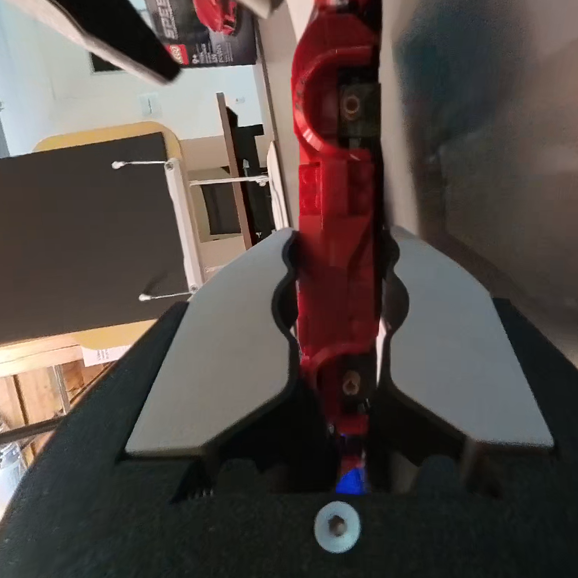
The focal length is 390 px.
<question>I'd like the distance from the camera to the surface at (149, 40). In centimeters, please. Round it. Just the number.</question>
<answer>9</answer>
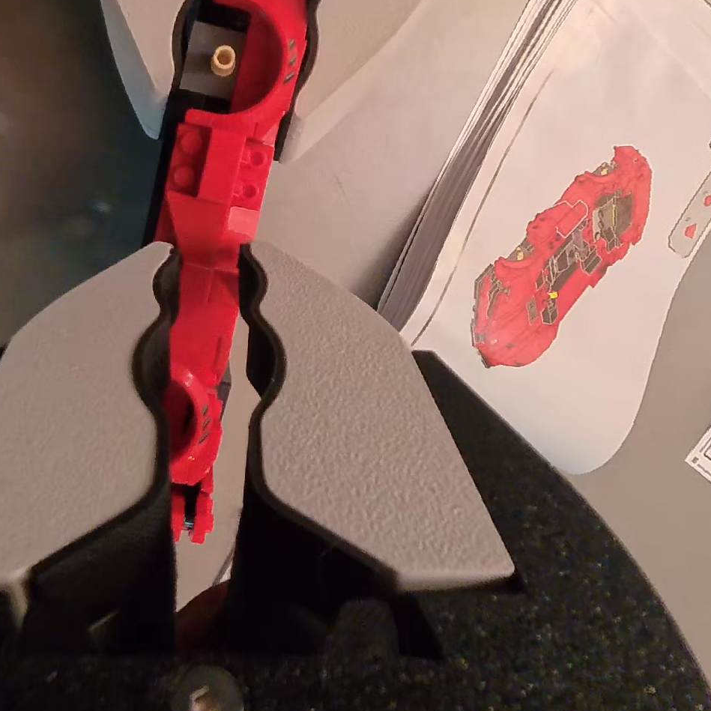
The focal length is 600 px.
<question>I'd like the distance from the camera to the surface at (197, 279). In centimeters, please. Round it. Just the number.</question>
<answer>14</answer>
